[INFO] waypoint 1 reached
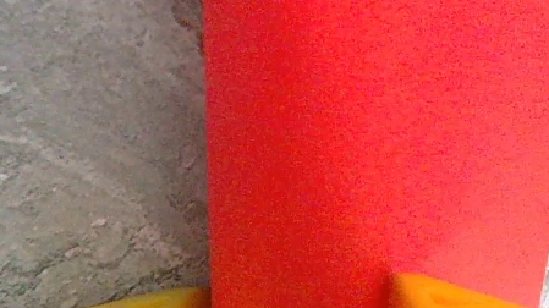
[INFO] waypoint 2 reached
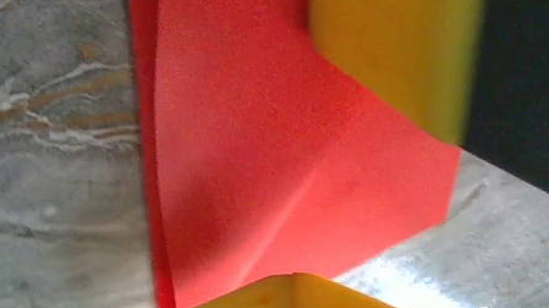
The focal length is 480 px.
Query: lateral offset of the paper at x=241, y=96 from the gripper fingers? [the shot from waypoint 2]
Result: I need to move sideways to line up with the paper at x=241, y=96, and the move is 0.4 inches to the left.
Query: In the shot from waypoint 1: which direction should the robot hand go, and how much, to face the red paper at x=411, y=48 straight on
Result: To center the red paper at x=411, y=48 on the tool axis, the gripper moves 0.8 inches to the right and 1.9 inches up.
